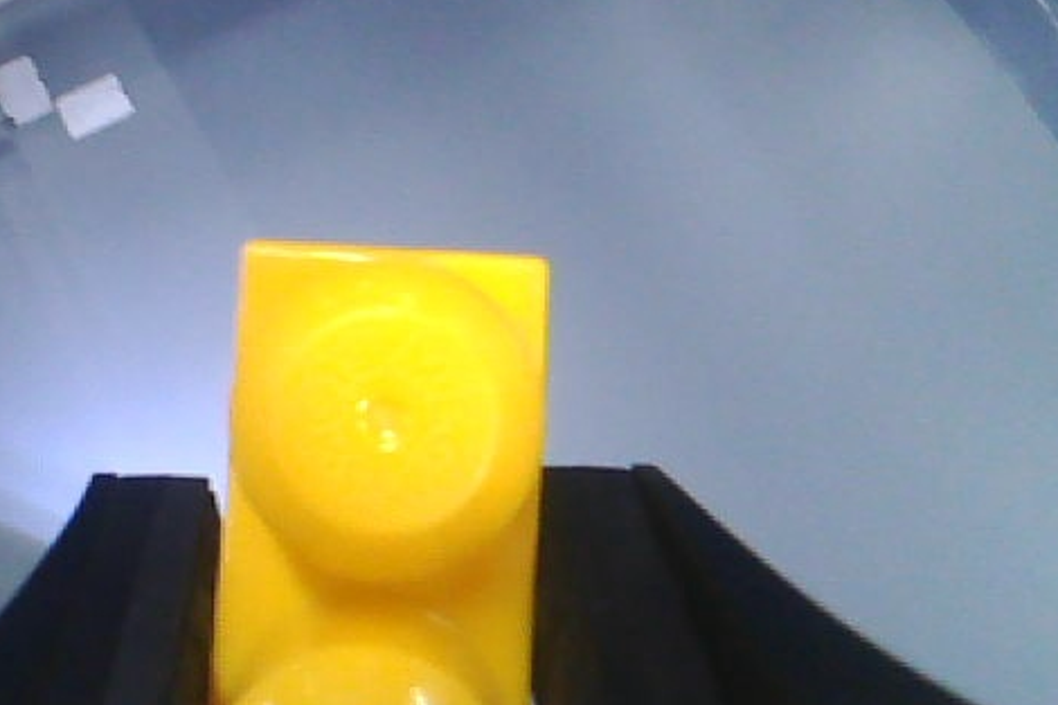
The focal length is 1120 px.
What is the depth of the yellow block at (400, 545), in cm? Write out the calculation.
Actual span ~ 3.2 cm
Opposite edges: (223, 536), (536, 552)
Span in pixels = sqrt((536 - 223)**2 + (552 - 536)**2) = 313 px
Depth = focal length * actual span / span in pixels = 1120 * 3.2 / 313 = 11.5 cm
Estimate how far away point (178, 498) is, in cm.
11.9
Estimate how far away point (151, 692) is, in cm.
9.5
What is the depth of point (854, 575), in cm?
107.2
